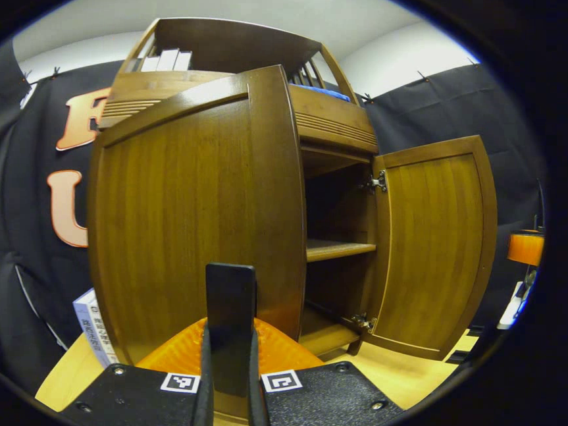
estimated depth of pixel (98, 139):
19.4 cm
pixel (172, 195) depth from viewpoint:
17.5 cm
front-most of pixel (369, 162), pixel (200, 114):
Pixel (200, 114)
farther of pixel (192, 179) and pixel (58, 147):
Pixel (58, 147)
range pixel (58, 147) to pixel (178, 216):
72.4 cm
